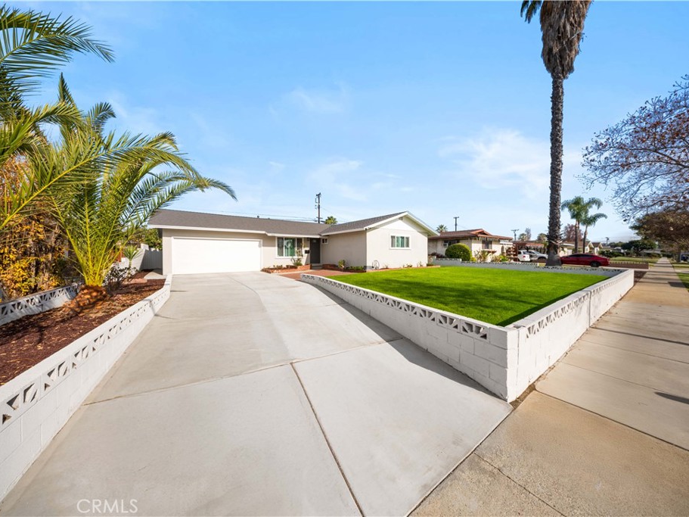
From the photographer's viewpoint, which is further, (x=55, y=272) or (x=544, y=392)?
(x=55, y=272)

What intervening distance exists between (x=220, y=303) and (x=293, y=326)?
312 cm

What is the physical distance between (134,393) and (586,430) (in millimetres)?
5308

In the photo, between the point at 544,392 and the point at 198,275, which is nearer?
the point at 544,392

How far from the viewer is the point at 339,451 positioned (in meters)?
2.54

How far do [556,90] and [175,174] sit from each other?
2124 centimetres

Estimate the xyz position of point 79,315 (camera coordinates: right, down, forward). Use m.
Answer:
(-5.63, 1.20, 5.25)

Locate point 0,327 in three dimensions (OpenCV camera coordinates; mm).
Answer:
(-6504, 1299, 4597)

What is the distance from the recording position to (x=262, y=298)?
845 centimetres

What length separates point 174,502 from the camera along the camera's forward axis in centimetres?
192

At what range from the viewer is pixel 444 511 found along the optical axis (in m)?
2.05

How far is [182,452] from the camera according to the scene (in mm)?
2375

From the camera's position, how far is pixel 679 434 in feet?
9.89

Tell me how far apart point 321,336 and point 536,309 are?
5.16 m

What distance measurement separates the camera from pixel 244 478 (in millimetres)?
2160

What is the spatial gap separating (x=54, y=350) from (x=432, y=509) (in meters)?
5.21

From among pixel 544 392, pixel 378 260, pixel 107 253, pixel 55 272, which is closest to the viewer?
pixel 544 392

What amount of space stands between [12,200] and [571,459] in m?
6.93

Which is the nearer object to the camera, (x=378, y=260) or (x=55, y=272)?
(x=55, y=272)

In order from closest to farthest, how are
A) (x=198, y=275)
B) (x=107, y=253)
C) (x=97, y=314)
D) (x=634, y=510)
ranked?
1. (x=634, y=510)
2. (x=97, y=314)
3. (x=107, y=253)
4. (x=198, y=275)

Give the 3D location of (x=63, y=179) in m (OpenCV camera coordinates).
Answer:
(-4.08, -1.14, 3.58)

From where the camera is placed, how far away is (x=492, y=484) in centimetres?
230

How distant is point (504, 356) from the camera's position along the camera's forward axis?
3550 mm
